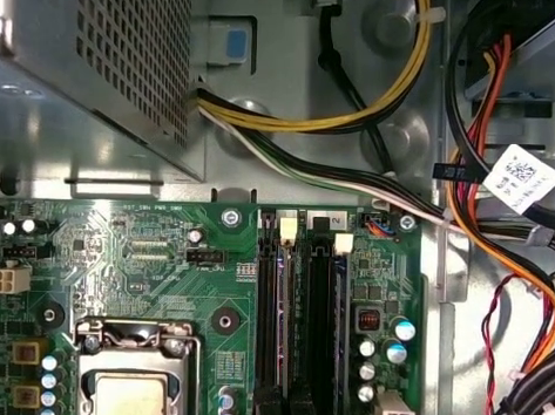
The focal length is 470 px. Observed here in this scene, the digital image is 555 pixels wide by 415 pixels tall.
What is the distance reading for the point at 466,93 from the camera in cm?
19.9

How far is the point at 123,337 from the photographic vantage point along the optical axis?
0.188m

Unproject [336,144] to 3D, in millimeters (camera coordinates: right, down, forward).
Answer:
(25, -27, 201)

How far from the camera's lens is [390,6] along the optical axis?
20.7cm

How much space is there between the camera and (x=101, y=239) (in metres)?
0.193

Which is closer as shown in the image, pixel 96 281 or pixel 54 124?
pixel 54 124

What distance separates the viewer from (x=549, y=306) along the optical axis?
0.186 m

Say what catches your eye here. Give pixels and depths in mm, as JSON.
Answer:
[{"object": "processor socket", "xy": [132, 401], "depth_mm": 184}]

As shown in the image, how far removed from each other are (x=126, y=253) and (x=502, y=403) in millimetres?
147

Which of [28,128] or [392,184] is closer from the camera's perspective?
[28,128]

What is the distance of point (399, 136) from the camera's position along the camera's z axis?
20.3cm

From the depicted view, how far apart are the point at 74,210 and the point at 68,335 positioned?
5.3 cm

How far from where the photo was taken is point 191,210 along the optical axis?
0.639ft

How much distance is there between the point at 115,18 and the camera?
9.0 cm

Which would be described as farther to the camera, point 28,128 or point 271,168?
point 271,168

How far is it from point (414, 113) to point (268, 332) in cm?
11.2

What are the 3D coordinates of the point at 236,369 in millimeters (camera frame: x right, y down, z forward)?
(-17, 67, 190)

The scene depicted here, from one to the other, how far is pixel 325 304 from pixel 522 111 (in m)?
0.116
